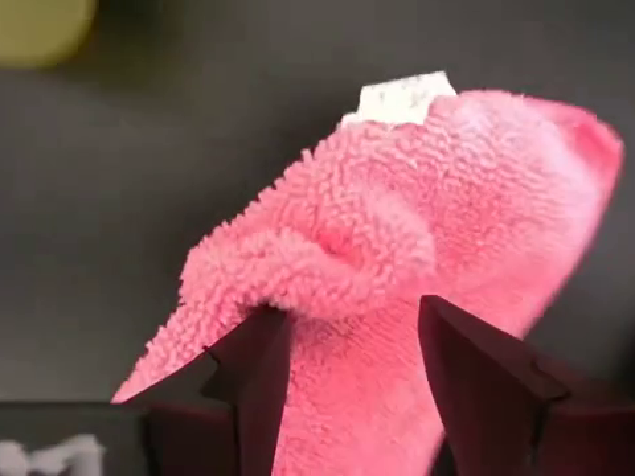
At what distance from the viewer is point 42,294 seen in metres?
0.129

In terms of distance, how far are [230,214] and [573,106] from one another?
0.098m

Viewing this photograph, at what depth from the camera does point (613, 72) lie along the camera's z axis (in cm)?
11.2

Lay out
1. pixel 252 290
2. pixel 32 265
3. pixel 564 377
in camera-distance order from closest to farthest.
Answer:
pixel 564 377, pixel 252 290, pixel 32 265

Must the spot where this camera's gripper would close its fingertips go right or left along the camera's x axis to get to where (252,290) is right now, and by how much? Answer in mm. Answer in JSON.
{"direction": "left", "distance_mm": 24}

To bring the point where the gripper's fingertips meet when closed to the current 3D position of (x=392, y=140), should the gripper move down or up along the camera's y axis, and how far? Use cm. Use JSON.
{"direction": "up", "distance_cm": 4.3}

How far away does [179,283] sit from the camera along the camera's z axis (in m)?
0.128

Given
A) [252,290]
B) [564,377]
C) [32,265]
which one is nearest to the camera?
[564,377]

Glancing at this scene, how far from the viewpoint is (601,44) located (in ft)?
0.363

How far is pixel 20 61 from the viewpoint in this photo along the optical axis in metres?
0.110

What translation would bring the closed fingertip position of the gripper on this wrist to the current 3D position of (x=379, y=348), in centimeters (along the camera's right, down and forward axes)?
(0.7, 1.0, 0.4)

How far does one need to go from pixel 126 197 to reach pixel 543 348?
13.2cm

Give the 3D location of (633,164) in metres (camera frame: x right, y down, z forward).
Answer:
(0.087, -0.020, 0.118)

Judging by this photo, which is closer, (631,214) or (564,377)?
(564,377)

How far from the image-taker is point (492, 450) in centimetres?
7.1

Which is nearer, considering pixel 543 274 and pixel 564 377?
pixel 564 377

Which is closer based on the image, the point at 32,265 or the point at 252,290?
the point at 252,290

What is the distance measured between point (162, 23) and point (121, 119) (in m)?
0.028

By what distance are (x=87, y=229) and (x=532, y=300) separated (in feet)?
0.422

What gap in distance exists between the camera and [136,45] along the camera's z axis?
11.3 cm

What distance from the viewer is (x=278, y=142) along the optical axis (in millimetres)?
118

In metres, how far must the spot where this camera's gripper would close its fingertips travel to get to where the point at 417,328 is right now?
0.018

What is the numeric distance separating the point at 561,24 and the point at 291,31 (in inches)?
2.72

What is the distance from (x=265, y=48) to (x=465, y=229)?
7.0 cm

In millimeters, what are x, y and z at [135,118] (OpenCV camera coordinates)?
(-50, -33, 117)

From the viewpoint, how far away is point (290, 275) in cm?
9.8

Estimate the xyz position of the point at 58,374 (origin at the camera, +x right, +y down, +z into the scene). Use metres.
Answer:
(-0.083, 0.044, 0.135)
